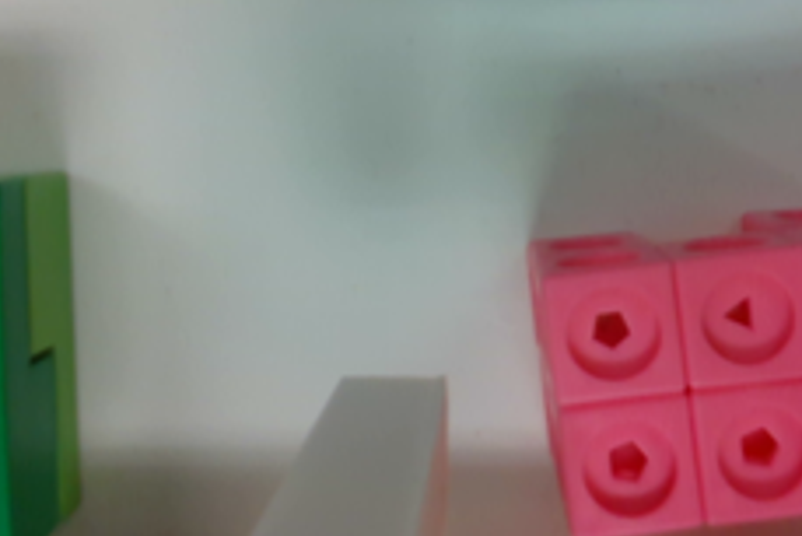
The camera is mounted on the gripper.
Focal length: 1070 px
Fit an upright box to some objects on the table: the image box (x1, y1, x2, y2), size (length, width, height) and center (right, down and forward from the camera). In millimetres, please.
pink cube block: [532, 238, 686, 406], [21, 20, 38], [32, 6, 176] mm

